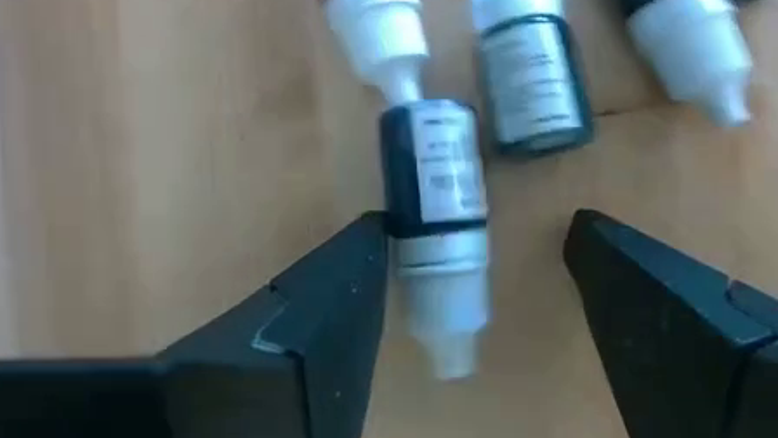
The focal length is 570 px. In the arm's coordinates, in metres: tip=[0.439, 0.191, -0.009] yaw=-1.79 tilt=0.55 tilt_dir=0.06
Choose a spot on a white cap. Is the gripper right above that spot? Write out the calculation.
White cap: pixel (447, 298)
Where the gripper would land: (497, 242)
Gap right in the picture ≈ -0.007 m
Gap up in the picture ≈ -0.010 m
Picture right, in the arm's axes = (cos(yaw), sin(yaw)) = (cos(-1.79), sin(-1.79)) = (-0.217, -0.976)
Picture up, in the arm's axes = (-sin(yaw), cos(yaw)) = (0.976, -0.217)
Move = gap right × picture right + gap up × picture up = -0.007 × (-0.217, -0.976) + (-0.010) × (0.976, -0.217) = (-0.008, 0.009) m
Goal = tip + move = (0.439, 0.191) + (-0.008, 0.009) = (0.431, 0.200) m
Distance to move = √((-0.008)² + 0.009²) = 0.012 m
Lined up (within 0.02 m)? 0.012 < 0.02, so yes
